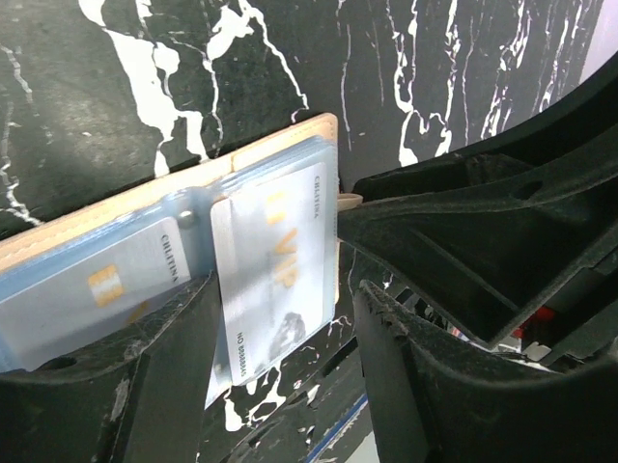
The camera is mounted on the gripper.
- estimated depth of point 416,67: 0.219 m
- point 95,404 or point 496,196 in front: Point 95,404
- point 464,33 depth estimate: 0.247 m
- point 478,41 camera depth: 0.264 m
